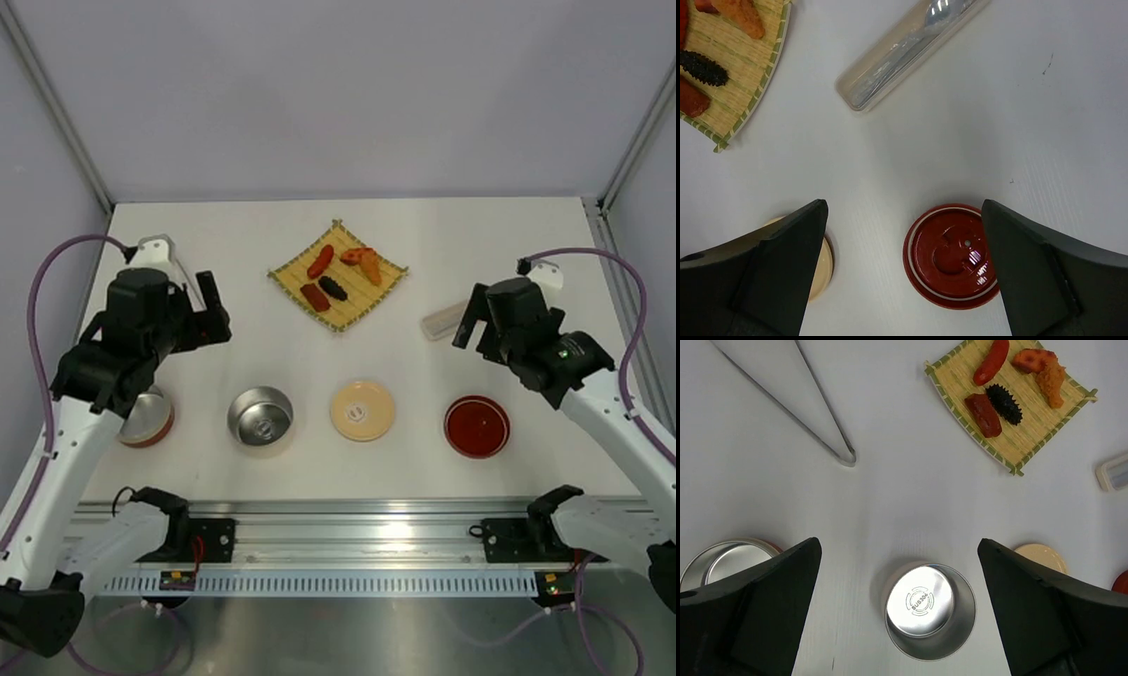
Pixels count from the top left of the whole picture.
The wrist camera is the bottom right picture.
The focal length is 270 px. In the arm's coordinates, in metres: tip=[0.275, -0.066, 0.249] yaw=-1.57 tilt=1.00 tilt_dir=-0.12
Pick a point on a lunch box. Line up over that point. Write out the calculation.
Lunch box: pixel (930, 620)
Spot straight below the gripper: (870, 545)
Offset right in the image ≈ 0.086 m
Offset up in the image ≈ -0.106 m
Image right, in the arm's axes = (cos(yaw), sin(yaw)) = (cos(-1.57), sin(-1.57)) = (0.001, -1.000)
Image up, in the arm's axes = (-sin(yaw), cos(yaw)) = (1.000, 0.001)
Move = offset right * image right + offset up * image up = 0.086 * (0.001, -1.000) + (-0.106) * (1.000, 0.001) = (-0.106, -0.086) m
Goal = tip + move = (0.275, -0.066) + (-0.106, -0.086) = (0.169, -0.152) m
Length of the move = sqrt((-0.106)^2 + (-0.086)^2) = 0.136 m
Lined up already (within 0.02 m)? 0.136 >= 0.02, so no
